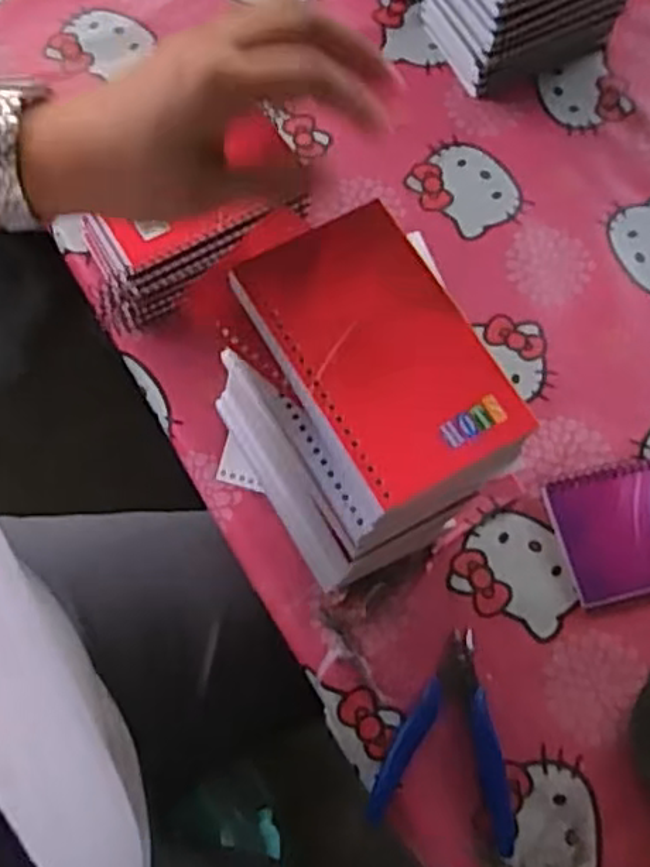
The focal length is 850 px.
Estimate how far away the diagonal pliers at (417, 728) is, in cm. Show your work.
Opposite edges: (455, 632), (506, 860)
True size across the line of sight ~ 13.8 cm
Size in the image = sqrt((506 - 455)**2 + (860 - 632)**2) = 234 px
Distance = focal length * true size / size in the image = 850 * 13.8 / 234 = 50.1 cm
